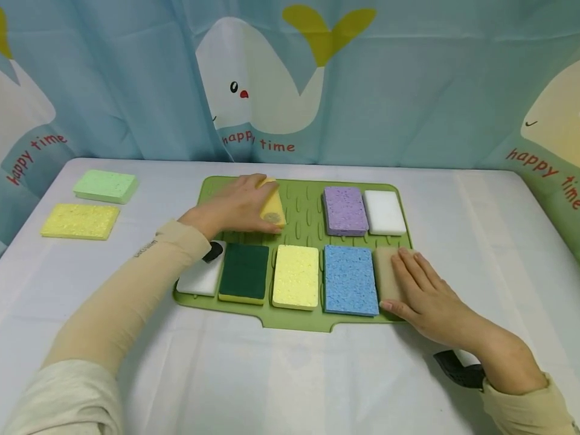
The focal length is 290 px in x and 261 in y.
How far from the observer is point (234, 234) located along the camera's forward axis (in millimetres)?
519

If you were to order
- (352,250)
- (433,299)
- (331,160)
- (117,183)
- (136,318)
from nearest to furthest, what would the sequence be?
(136,318) < (433,299) < (352,250) < (117,183) < (331,160)

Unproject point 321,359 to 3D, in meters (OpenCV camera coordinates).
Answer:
(0.043, 0.223, 0.413)

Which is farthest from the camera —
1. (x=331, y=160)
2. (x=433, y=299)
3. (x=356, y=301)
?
(x=331, y=160)

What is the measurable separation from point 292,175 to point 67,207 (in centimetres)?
44.9

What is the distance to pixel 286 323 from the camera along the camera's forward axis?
0.435 meters

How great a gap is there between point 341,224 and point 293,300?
6.81 inches

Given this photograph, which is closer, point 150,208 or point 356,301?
point 356,301

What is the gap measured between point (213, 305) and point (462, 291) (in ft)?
1.309

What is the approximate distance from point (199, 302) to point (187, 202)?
247 mm

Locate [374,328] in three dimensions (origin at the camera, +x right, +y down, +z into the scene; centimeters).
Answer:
(12.4, 18.3, 44.4)

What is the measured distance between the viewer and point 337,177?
0.624 meters

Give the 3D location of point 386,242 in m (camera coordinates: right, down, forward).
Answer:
(0.170, 0.050, 0.534)

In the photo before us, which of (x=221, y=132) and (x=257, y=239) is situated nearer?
(x=257, y=239)

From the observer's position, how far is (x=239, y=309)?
441 millimetres

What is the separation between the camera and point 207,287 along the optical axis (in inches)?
17.49

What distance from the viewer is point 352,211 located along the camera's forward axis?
537 mm

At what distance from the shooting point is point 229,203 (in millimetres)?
404

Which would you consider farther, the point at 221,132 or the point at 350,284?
the point at 221,132

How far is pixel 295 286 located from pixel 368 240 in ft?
0.575

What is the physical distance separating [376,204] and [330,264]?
162mm

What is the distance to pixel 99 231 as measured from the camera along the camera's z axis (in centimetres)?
48.7

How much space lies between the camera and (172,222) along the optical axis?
13.84 inches
